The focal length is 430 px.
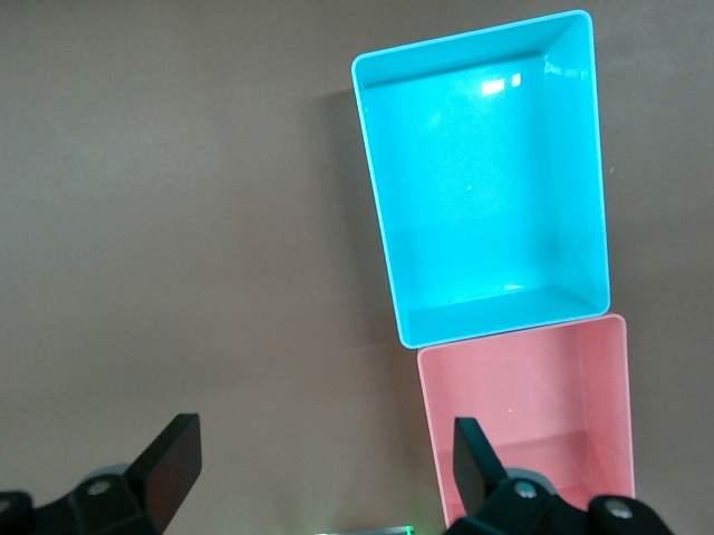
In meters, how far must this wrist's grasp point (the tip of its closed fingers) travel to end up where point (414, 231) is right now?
0.423

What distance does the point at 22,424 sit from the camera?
634mm

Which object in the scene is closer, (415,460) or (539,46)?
(539,46)

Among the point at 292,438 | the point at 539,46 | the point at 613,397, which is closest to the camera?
the point at 539,46

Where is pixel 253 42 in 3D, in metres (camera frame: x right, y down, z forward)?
(-0.128, -0.274, 0.518)

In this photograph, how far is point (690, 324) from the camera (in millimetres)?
585

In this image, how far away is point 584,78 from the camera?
435 millimetres

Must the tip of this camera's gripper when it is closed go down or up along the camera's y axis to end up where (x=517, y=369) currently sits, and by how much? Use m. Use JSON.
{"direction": "down", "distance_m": 0.081}

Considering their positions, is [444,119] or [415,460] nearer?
[444,119]

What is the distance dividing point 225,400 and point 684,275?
0.654 metres

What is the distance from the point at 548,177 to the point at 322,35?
0.330 metres

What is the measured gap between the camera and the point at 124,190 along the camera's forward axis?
0.558 metres

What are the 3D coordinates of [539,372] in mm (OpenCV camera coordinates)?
(253, 146, 605)

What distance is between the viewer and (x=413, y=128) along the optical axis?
21.09 inches

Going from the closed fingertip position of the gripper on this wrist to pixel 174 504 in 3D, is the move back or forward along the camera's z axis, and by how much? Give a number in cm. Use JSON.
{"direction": "back", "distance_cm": 3.5}

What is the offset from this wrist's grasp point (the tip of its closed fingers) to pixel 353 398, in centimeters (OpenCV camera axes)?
(0.1, 12.5, 45.3)

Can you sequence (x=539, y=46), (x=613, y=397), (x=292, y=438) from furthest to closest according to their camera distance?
(x=292, y=438) > (x=613, y=397) > (x=539, y=46)

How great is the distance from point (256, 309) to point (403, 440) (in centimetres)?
28.7

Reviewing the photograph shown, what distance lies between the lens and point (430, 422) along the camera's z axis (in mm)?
539

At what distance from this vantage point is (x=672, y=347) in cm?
59.2

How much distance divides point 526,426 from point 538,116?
16.88 inches

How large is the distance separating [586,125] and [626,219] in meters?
0.176

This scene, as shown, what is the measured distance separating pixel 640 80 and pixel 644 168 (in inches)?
4.18

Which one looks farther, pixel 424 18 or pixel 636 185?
pixel 636 185

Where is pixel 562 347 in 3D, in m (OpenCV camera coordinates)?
(0.282, 0.108, 0.596)

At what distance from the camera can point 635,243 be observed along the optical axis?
56.2 cm

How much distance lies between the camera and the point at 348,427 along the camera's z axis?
62.7cm
